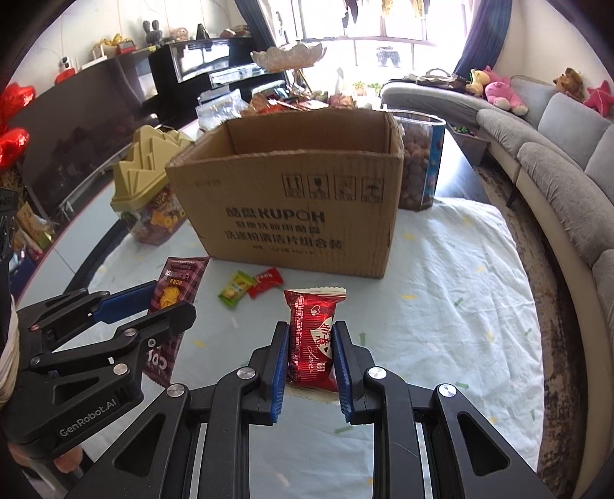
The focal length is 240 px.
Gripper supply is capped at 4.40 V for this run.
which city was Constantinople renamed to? Istanbul
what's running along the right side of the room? a grey sofa
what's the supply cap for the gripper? 4.40 V
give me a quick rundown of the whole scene A black two-jaw gripper is working over a table with a pale cloth, and a second black gripper is visible at the left. Several wrapped snacks and an open container are on or above the table. Behind it are a cluttered surface, a bright window and seating along the right side.
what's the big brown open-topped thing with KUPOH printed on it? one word box
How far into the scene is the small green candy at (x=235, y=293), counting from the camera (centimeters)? 25.1
